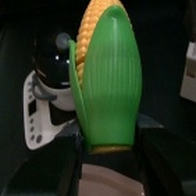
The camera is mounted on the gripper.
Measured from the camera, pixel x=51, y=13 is 60.3 cm away.
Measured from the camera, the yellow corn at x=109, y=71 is 11.1 cm away.
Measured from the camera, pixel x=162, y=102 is 42.8 cm away.
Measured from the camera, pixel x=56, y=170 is 8.3 cm away.
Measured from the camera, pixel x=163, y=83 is 44.9 cm away.
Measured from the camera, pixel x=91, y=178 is 36.0 cm away.
